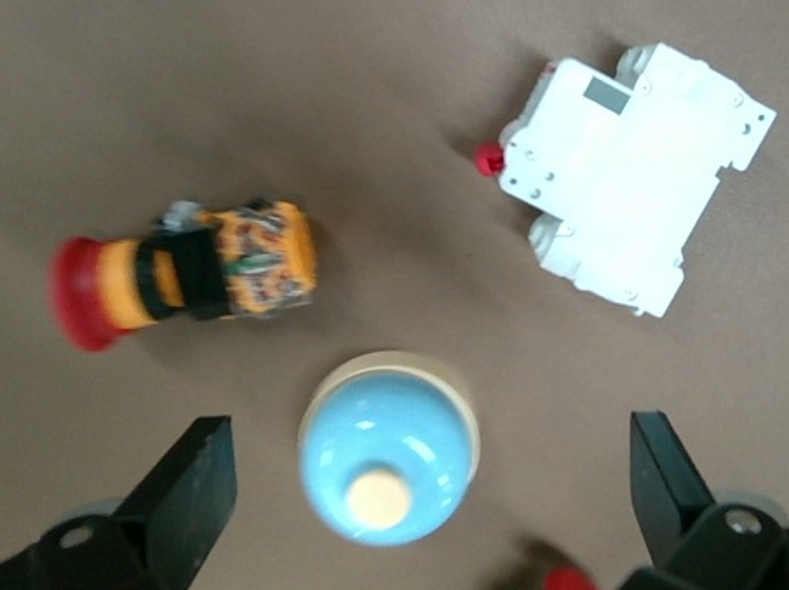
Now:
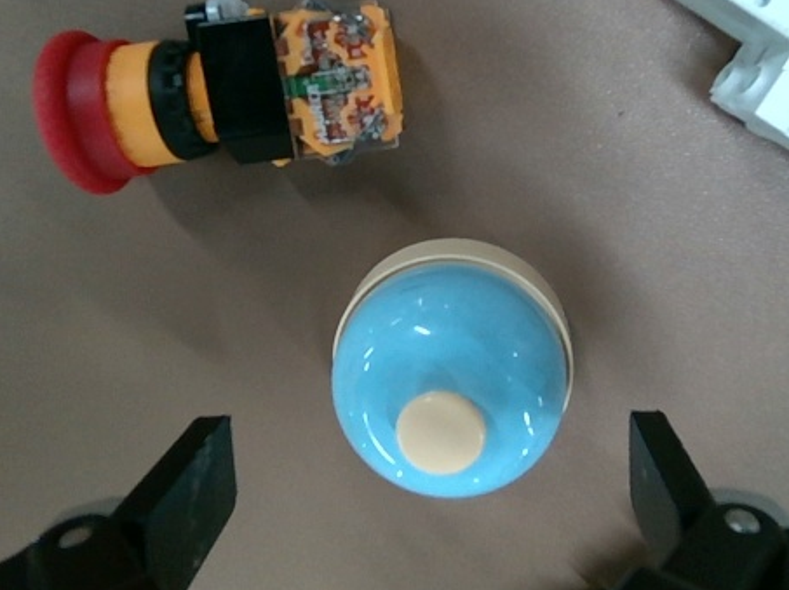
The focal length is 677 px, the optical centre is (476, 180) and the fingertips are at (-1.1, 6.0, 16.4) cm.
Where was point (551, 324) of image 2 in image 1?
[450, 409]
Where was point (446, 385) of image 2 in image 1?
[383, 462]
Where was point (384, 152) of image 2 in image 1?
[301, 305]
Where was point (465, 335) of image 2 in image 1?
[395, 424]
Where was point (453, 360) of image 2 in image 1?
[387, 444]
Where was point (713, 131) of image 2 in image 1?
[530, 266]
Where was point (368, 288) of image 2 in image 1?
[313, 396]
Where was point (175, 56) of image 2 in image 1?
[146, 251]
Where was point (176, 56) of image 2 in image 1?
[147, 251]
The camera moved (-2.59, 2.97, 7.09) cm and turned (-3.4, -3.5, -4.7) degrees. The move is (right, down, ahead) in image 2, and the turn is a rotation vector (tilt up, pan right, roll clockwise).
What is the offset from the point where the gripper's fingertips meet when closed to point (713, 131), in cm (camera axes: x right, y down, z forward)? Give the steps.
Match in image 1: (530, 266)
Lens distortion: small
Without the rotation = (530, 266) rotated by (3.4, 3.5, 4.7) degrees = (566, 232)
Parallax in x = 566 - 713 = -147 px
Pixels from centre = 566 - 476 = 90 px
Depth = (focal length * move right - pixels from centre * move ahead) / parallax = (677 * (-2.59) - 90 * 7.09) / (-147) = (-1753.43 - 638.1) / (-147) = -2391.53 / (-147) = 16.3 cm
Right of the camera = (x - centre x) * depth / focal length = (713 - 476) * 16.3 / 677 = 5.7 cm
Down from the camera = (y - centre y) * depth / focal length = (131 - 180) * 16.3 / 677 = -1.2 cm
From the fingertips = (right, down, depth) - fingertips = (5.7, -1.2, 16.3) - (-1.1, 6.0, 16.4) = (6.8, -7.2, -0.1) cm
Between the fingers? no
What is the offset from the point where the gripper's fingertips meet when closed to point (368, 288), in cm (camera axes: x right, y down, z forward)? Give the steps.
Match in image 1: (313, 396)
Lens distortion: small
Without the rotation = (313, 396) rotated by (3.4, 3.5, 4.7) degrees = (343, 338)
Parallax in y = 338 - 288 = 50 px
Pixels from centre = 338 - 180 = 158 px
Depth = (focal length * move down - pixels from centre * move ahead) / parallax = (677 * 2.97 - 158 * 7.09) / 50 = (2010.69 - 1120.22) / 50 = 890.47 / 50 = 17.8 cm
Right of the camera = (x - centre x) * depth / focal length = (368 - 476) * 17.8 / 677 = -2.8 cm
Down from the camera = (y - centre y) * depth / focal length = (288 - 180) * 17.8 / 677 = 2.8 cm
From the fingertips = (right, down, depth) - fingertips = (-2.8, 2.8, 17.8) - (-1.1, 6.0, 16.4) = (-1.7, -3.2, 1.4) cm
Between the fingers? no
